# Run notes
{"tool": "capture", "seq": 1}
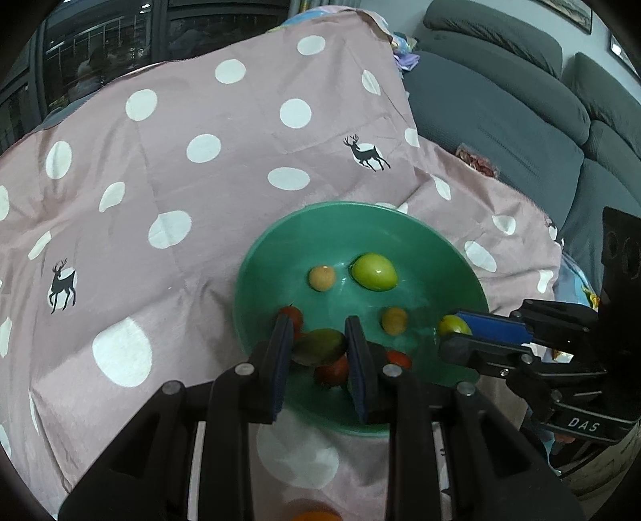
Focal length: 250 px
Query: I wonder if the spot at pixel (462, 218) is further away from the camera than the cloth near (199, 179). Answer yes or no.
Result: Yes.
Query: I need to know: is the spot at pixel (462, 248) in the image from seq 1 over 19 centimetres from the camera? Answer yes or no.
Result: Yes.
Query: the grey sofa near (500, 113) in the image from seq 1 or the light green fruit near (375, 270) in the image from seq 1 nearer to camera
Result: The light green fruit.
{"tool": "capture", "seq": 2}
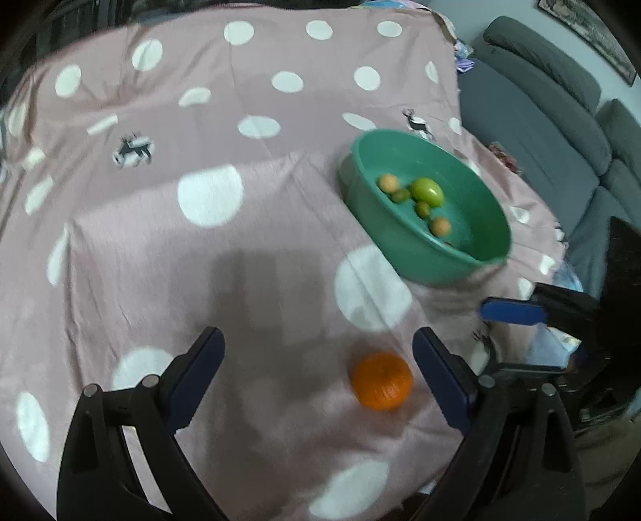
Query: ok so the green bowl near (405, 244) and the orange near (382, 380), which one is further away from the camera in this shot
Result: The green bowl.
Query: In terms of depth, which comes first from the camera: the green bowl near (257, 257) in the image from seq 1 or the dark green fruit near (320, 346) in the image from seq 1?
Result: The dark green fruit.
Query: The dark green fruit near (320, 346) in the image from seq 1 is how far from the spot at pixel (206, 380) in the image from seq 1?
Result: About 12.8 centimetres.
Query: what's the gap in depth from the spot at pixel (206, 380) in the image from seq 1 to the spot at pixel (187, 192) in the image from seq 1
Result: About 15.9 centimetres.
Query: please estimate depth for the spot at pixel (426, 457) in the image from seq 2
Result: About 13.2 centimetres.
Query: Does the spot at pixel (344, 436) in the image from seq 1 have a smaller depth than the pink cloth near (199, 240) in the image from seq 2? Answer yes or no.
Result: Yes.
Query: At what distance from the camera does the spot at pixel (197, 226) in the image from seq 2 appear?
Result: About 21.7 centimetres.
